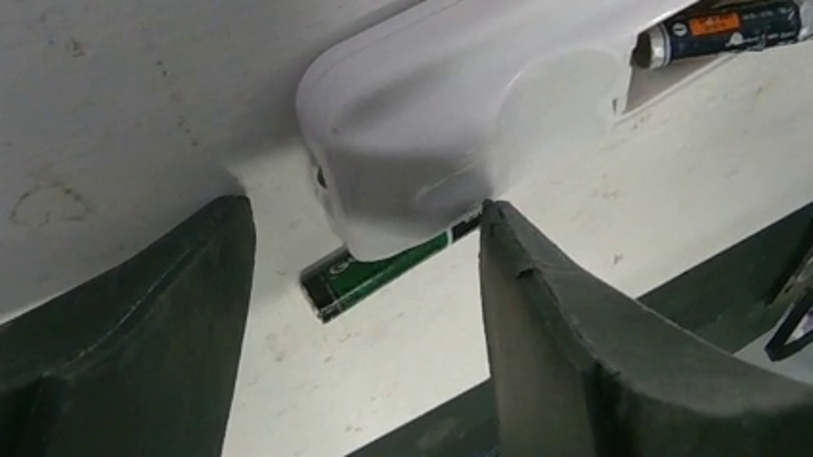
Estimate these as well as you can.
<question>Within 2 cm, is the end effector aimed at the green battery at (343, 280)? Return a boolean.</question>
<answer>false</answer>
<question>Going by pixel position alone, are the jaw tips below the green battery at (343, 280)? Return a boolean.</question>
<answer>false</answer>
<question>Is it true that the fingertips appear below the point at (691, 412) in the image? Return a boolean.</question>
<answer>false</answer>
